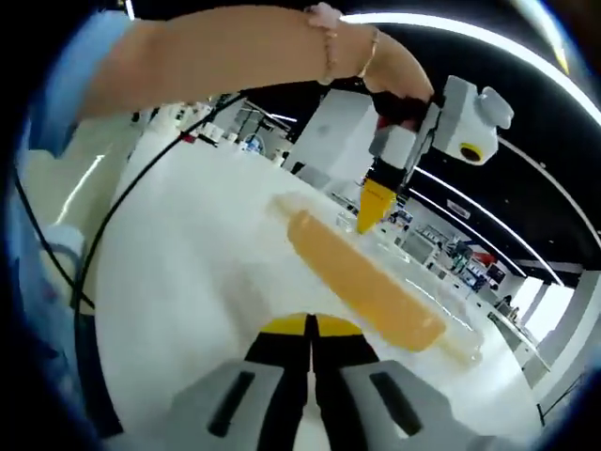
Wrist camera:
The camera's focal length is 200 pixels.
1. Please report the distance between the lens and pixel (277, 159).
1.601 metres.
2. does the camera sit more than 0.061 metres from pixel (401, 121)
Yes.
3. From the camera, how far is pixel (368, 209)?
0.186 metres.
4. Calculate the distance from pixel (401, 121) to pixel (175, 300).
0.217 metres.
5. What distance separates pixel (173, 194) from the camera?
0.186 metres.
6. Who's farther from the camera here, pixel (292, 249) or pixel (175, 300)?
Pixel (292, 249).
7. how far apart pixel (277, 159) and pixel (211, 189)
1.436 metres.
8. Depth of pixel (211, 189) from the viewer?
0.273 metres.
